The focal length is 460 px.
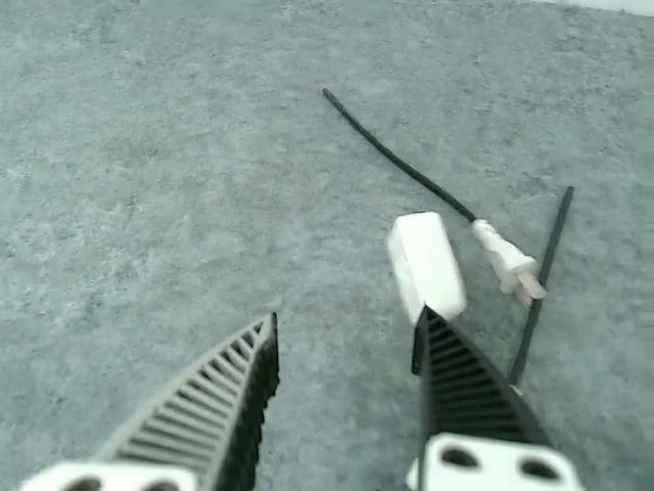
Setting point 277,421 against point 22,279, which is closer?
point 277,421

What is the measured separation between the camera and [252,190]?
0.842ft

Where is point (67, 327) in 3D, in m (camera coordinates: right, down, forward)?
(-0.120, 0.038, 0.216)

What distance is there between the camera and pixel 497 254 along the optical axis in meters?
0.229

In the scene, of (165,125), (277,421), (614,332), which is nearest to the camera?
(277,421)

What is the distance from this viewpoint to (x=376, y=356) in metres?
0.214

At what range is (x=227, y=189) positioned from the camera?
0.256 meters

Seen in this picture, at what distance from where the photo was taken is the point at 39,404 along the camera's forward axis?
199 millimetres

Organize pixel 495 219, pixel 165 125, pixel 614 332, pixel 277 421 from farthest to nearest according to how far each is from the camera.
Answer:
1. pixel 165 125
2. pixel 495 219
3. pixel 614 332
4. pixel 277 421

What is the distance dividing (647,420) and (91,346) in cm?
25.2

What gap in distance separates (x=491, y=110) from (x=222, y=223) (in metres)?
0.182

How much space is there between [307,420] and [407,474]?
46 mm

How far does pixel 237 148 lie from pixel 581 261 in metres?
0.198

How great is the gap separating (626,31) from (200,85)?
308mm

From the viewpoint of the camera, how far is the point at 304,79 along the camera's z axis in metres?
0.300

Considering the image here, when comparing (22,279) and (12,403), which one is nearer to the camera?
(12,403)

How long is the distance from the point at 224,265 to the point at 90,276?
2.56 inches

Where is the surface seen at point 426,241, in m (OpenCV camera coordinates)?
(0.047, -0.002, 0.212)

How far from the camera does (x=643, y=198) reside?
0.860 ft

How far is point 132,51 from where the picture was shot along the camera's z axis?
12.13 inches

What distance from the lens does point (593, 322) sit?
8.85 inches

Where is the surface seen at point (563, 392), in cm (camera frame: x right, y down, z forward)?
(10.7, 6.5, 20.8)

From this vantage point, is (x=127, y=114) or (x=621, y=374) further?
(x=127, y=114)
